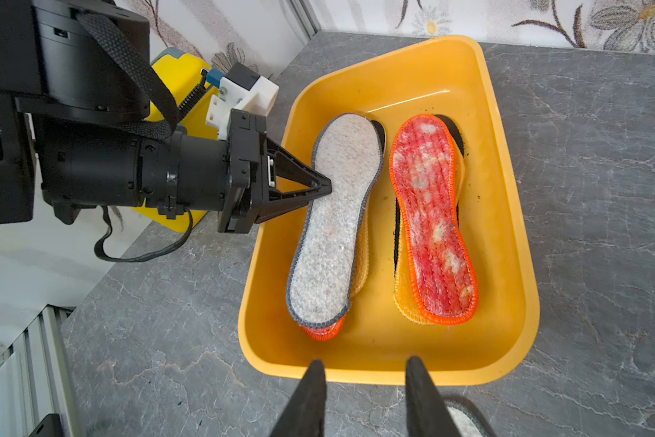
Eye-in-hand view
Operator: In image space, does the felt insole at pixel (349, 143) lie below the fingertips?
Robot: No.
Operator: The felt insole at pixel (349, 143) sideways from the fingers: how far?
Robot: 1.5 centimeters to the left to line up with the felt insole at pixel (349, 143).
